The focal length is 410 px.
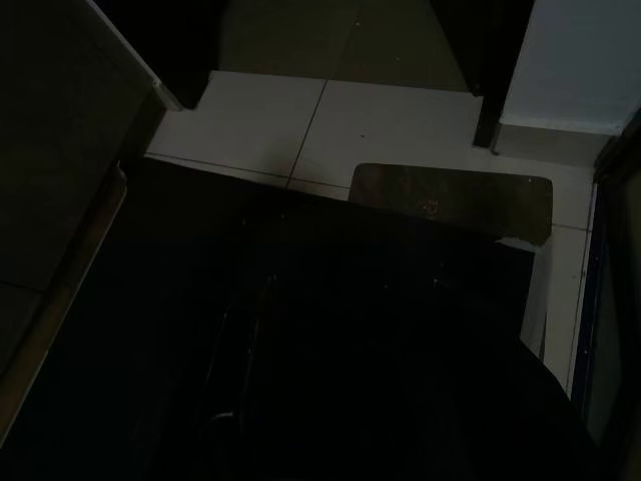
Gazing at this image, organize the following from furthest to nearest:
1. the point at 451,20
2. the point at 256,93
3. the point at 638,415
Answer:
the point at 256,93 → the point at 451,20 → the point at 638,415

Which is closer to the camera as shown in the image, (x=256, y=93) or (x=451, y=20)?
(x=451, y=20)

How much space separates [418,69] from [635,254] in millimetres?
569

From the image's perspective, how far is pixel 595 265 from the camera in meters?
0.686

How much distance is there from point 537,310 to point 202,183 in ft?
2.340

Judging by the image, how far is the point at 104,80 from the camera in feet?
2.675

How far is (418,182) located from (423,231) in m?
0.107

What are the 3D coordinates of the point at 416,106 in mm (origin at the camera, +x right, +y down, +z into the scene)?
(205, -272, 878)

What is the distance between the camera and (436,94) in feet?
2.883

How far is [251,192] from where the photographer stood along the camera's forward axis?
34.48 inches

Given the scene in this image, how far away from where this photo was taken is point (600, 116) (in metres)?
0.634

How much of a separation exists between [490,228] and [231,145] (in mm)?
586

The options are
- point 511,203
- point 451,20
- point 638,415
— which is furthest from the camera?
point 451,20

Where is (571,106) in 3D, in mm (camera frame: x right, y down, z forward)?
(395, -198, 637)

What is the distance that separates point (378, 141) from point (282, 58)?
372 mm

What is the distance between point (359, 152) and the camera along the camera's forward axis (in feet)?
2.834

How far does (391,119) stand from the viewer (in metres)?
0.879

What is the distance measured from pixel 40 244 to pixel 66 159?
169mm

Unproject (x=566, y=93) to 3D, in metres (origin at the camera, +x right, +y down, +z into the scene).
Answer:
(0.375, -0.212, 0.618)

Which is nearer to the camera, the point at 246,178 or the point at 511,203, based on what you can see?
the point at 511,203

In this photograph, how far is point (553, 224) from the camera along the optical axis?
0.722 meters

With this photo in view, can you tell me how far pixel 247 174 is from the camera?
897 mm

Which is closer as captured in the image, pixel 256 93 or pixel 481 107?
pixel 481 107
